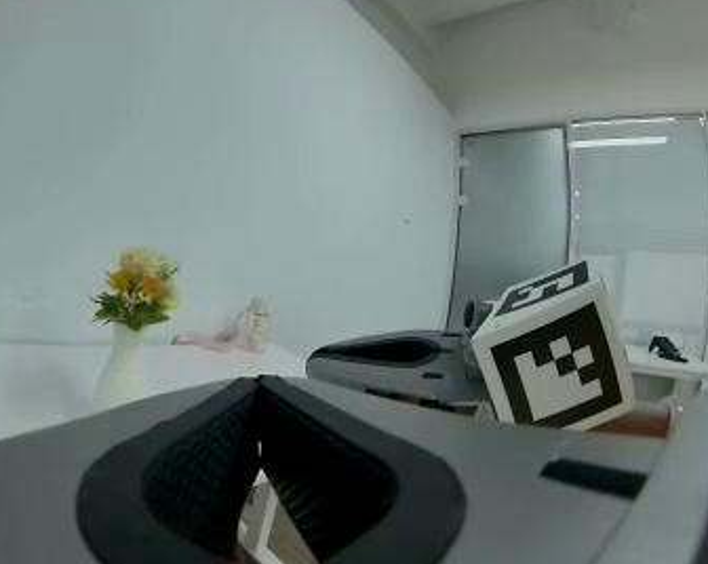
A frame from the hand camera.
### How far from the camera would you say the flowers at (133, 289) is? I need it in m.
0.4 meters

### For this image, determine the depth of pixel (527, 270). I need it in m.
2.6 meters

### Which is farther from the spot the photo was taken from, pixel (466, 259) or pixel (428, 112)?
pixel (466, 259)

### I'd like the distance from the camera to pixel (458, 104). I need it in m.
2.6 meters

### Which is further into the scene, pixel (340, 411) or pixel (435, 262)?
pixel (435, 262)

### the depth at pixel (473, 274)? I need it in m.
2.7 meters

